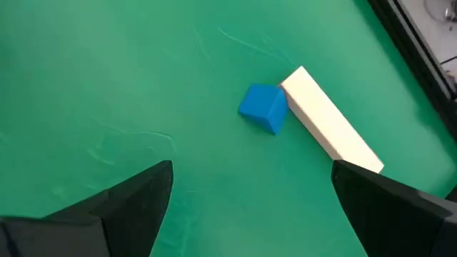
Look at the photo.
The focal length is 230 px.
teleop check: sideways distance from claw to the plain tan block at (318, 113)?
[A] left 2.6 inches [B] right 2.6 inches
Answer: B
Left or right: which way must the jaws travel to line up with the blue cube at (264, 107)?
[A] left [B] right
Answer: B
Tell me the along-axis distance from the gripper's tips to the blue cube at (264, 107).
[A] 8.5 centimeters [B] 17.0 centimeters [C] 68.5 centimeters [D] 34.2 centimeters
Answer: A
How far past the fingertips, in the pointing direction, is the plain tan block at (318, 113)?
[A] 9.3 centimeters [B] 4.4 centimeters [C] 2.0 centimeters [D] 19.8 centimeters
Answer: A
